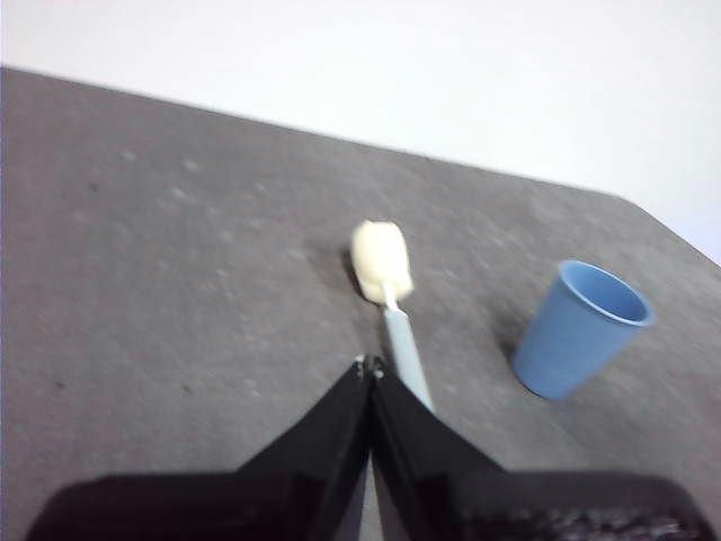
end effector to the cup at 580,327 axial: 26.8 cm
the cup at 580,327 left/right from fingers: right 17.0 cm
